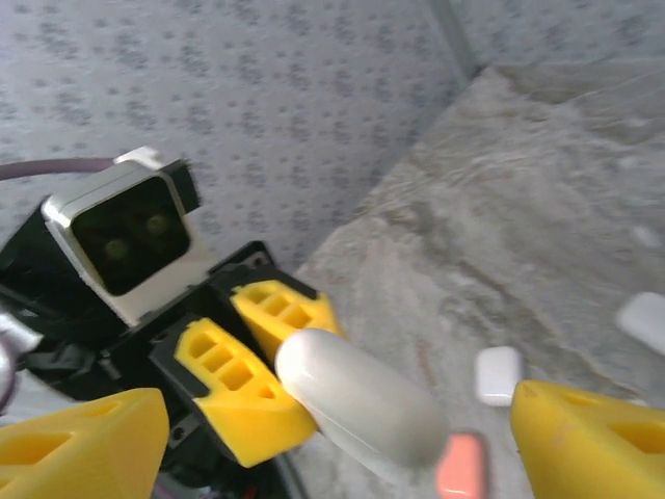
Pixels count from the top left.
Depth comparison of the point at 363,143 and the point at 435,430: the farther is the point at 363,143.
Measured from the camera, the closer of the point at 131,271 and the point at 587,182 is the point at 131,271.
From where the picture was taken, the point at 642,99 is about 51.4 cm away.
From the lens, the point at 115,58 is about 56.8 cm away.
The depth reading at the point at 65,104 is 56.0 cm.
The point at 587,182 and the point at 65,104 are 69.6 cm apart.
